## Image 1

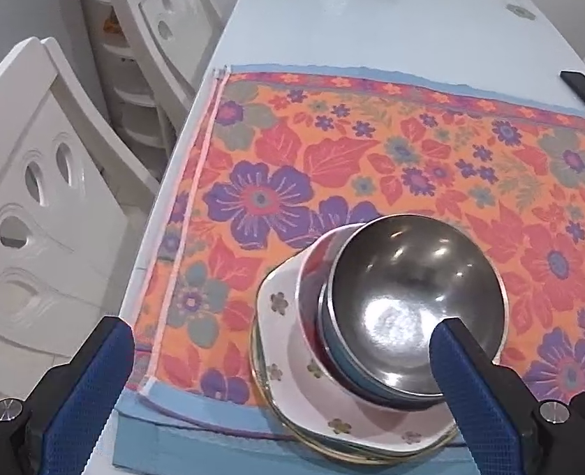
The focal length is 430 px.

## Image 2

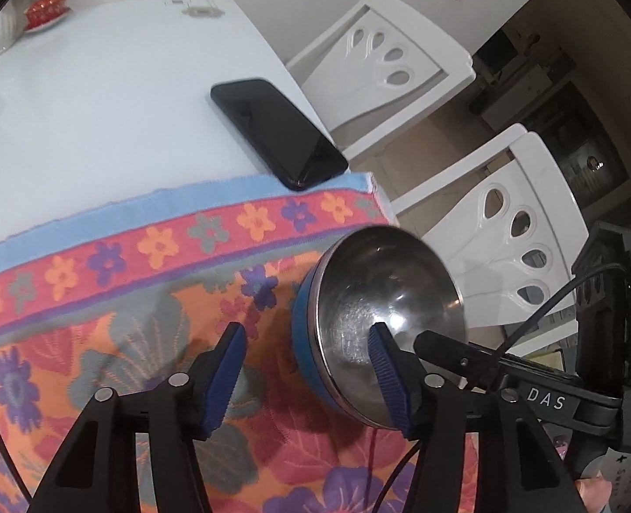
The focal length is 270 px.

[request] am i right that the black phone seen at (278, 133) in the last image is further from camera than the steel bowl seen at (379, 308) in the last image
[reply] Yes.
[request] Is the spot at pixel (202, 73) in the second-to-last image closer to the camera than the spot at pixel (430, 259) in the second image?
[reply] No.
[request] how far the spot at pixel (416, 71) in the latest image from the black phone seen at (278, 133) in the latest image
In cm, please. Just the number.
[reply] 36.0
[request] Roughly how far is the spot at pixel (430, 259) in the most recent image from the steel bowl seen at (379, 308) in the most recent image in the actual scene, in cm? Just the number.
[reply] 4.9
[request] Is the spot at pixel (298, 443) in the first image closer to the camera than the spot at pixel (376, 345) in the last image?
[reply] No.
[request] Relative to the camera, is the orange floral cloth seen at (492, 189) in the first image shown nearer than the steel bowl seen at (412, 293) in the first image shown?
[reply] No.
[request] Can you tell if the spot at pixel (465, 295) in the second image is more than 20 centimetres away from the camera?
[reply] Yes.
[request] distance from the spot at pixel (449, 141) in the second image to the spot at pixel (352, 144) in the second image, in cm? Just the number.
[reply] 254.9
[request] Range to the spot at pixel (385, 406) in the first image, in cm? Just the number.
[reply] 24.0
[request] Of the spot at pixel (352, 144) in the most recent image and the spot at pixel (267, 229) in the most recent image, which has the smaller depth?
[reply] spot at pixel (267, 229) in the most recent image
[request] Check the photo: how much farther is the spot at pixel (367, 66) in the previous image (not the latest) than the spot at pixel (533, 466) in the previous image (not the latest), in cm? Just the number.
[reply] 56.7
